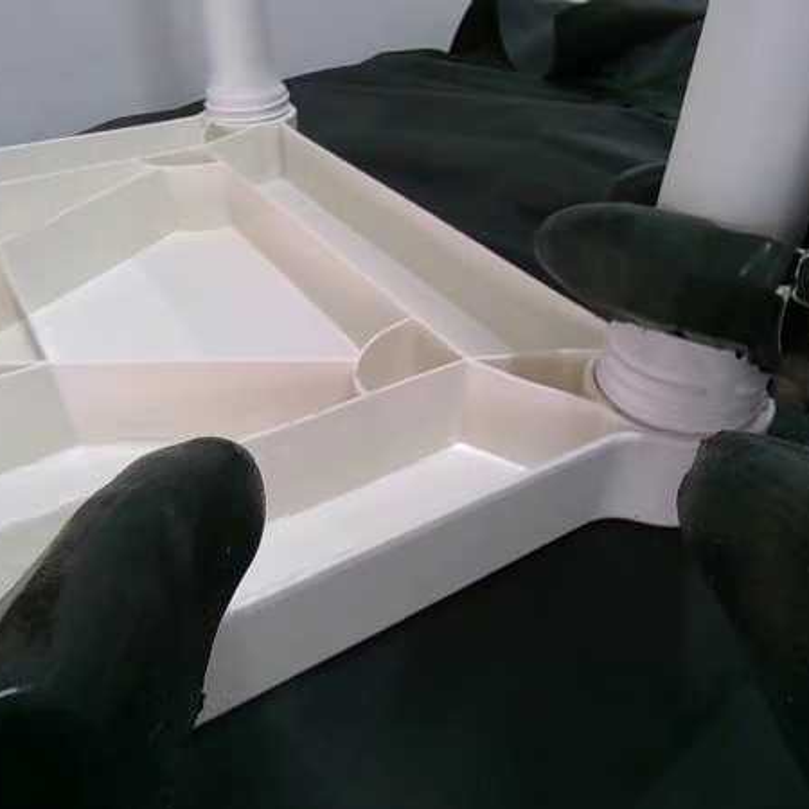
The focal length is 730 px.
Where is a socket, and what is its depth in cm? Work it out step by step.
Pixel: (675, 380)
Edge pixels: (593, 363), (770, 411)
Apparent size = sqrt((770 - 593)^2 + (411 - 363)^2) = 183 px
Real size ≈ 4.9 cm
Distance = focal length * real size / apparent size = 730 * 4.9 / 183 = 19.5 cm
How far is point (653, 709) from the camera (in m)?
0.181
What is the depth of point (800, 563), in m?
0.074
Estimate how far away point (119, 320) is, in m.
0.287
